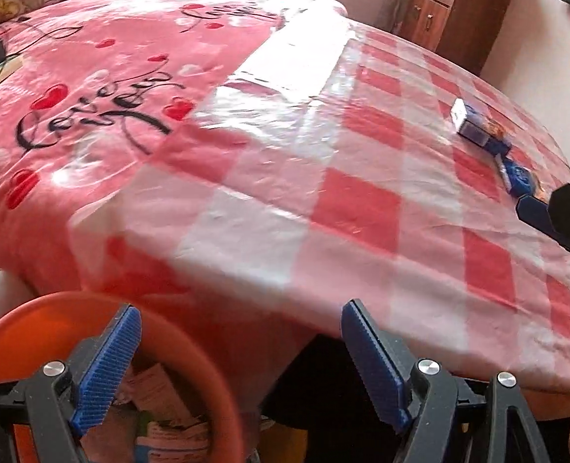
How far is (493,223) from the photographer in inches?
8.40

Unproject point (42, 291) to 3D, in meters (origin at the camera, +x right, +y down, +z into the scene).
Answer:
(-0.266, 0.070, 0.251)

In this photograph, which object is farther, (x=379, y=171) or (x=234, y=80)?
(x=234, y=80)

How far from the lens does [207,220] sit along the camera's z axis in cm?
15.9

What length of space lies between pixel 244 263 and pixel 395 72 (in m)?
0.353

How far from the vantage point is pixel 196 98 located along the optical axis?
39.4cm

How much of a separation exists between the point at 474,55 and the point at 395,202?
1678 millimetres

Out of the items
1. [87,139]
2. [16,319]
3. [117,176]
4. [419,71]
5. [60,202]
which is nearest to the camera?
[16,319]

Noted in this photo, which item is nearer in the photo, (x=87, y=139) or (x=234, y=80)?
(x=234, y=80)

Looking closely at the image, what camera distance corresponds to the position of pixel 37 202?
0.759 feet

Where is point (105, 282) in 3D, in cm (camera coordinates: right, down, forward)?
(-12.2, 3.7, 18.0)

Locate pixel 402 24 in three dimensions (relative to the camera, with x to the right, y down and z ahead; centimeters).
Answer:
(97.5, -156.5, 181.0)

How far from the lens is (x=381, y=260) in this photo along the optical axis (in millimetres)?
168

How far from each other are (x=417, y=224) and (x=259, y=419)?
0.235 meters

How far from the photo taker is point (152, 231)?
0.148m

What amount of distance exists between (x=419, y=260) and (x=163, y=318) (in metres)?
0.167

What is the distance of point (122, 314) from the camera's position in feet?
0.314

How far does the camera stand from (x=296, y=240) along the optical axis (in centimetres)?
16.4

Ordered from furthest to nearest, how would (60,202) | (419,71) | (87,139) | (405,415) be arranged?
(419,71) > (87,139) > (60,202) > (405,415)

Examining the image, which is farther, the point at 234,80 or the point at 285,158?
the point at 234,80

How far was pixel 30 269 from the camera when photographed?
241mm

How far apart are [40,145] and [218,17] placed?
627mm

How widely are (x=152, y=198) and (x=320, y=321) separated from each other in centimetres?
11.3
